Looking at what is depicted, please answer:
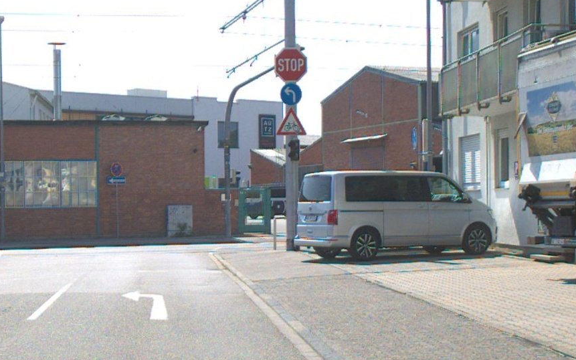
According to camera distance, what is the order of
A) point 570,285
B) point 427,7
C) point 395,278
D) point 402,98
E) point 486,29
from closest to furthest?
point 570,285 < point 395,278 < point 486,29 < point 427,7 < point 402,98

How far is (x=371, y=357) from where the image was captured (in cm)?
1044

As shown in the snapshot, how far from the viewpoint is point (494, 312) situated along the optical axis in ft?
43.3

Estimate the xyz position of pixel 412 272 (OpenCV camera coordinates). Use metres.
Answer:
(2.30, 1.64, 20.38)

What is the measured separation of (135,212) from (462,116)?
879 inches

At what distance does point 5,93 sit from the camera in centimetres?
6233

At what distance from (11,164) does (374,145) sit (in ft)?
86.6

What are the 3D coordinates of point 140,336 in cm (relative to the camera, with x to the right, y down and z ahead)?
(-165, 167, 1201)

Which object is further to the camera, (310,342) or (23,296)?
(23,296)

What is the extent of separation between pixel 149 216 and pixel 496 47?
28298 mm

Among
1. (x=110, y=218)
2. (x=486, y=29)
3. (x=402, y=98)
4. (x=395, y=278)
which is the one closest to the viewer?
(x=395, y=278)

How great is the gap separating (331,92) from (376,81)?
19.3ft

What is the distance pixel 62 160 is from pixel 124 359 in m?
38.3

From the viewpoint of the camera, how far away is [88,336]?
473 inches

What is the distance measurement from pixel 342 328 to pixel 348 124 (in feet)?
188

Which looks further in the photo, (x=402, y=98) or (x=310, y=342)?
(x=402, y=98)

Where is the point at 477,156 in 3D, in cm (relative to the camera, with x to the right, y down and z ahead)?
(500, -59, 2911)

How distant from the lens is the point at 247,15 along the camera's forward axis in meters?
34.5

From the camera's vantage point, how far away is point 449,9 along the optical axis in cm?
3117

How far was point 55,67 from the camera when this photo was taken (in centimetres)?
4827

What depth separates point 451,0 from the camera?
90.1 ft

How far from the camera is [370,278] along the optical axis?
63.2 feet
